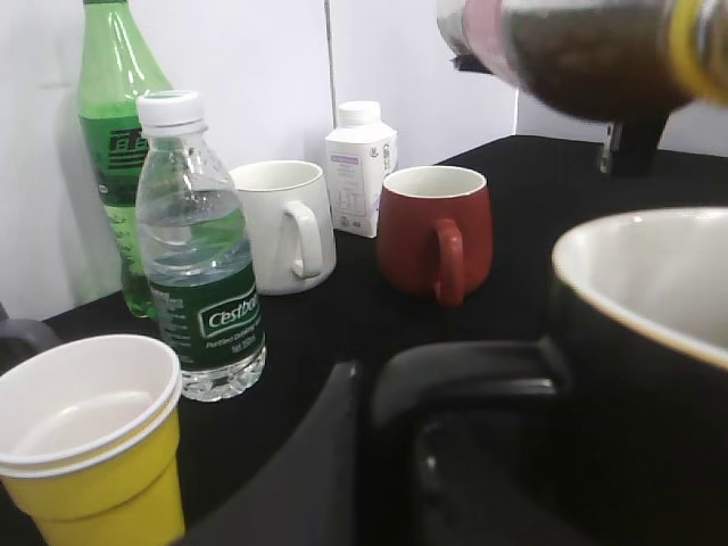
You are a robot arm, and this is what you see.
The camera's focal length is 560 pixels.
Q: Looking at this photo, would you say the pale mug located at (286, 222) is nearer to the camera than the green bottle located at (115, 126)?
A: nope
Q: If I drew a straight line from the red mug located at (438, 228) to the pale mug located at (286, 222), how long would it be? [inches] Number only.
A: 4.4
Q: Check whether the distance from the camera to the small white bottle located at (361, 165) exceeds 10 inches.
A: yep
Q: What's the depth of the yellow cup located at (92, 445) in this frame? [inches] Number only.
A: 7.1
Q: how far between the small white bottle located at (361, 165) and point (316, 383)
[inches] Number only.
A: 9.6
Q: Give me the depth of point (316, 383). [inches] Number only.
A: 12.8
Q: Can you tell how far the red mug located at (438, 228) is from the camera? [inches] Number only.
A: 15.0
